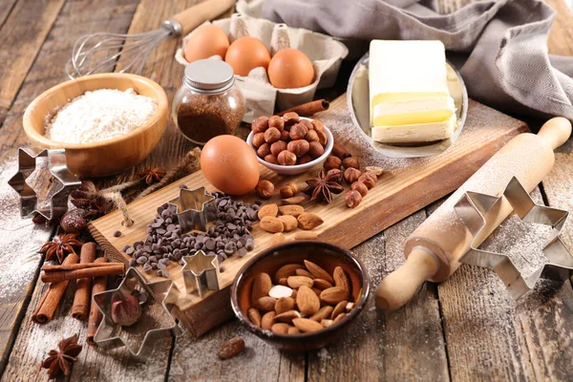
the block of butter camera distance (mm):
919
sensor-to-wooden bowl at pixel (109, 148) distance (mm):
887
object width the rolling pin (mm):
44
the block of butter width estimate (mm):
74
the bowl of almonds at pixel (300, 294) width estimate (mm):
107
